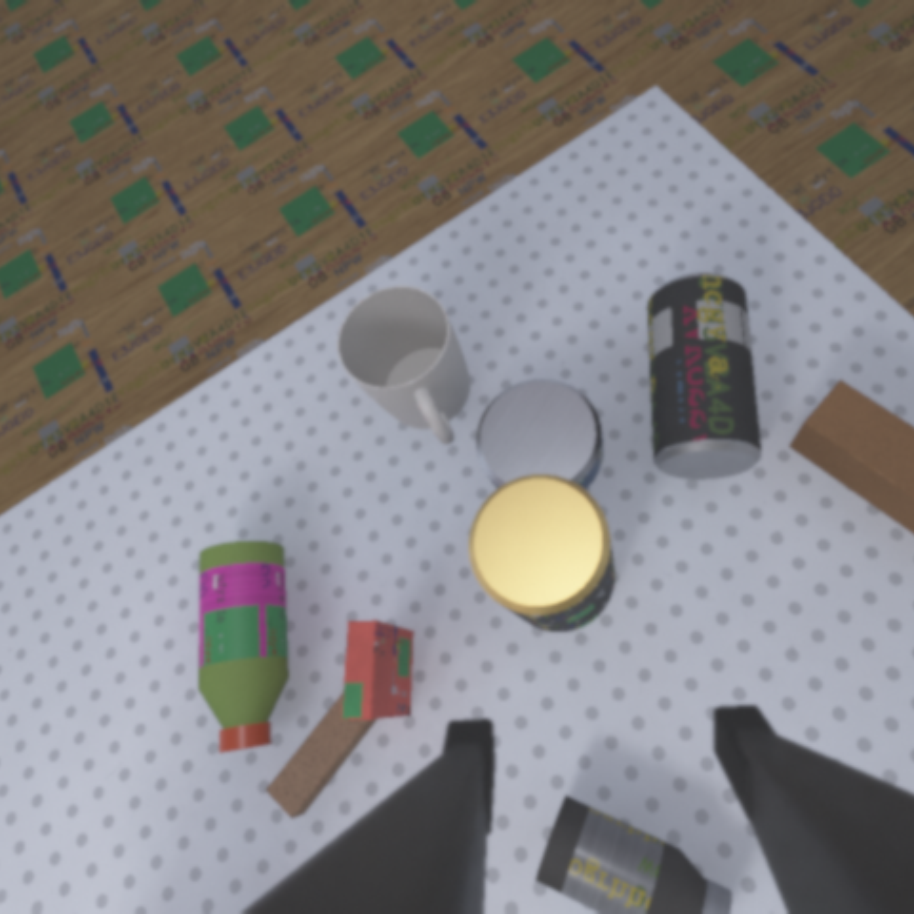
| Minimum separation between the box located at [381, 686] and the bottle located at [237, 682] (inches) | 2.3 in |
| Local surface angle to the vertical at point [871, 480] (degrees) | 1° |
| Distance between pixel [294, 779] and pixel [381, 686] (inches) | 3.7 in |
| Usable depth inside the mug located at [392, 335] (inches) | 3.0 in |
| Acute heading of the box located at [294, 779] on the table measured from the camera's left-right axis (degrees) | 50° |
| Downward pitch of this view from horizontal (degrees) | 66° |
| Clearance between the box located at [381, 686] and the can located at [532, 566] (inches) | 2.6 in |
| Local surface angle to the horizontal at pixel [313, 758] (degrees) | 0° |
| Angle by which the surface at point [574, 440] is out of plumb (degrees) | 90° |
